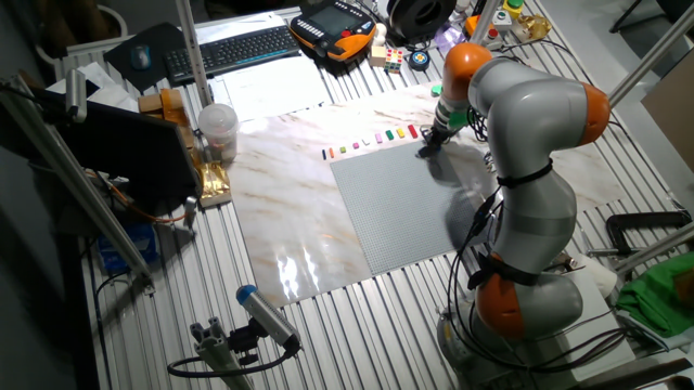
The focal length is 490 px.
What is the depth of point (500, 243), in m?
0.981
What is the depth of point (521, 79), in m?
1.004
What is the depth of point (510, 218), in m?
0.959
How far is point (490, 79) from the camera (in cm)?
104.2
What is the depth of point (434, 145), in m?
1.586
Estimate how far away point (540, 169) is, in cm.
88.9
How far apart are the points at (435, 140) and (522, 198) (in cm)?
65.5
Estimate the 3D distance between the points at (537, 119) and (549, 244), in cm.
23.9
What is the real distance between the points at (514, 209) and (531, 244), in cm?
7.2
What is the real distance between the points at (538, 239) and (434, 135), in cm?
69.7
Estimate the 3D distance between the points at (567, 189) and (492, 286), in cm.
23.4
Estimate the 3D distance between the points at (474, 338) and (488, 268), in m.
0.253
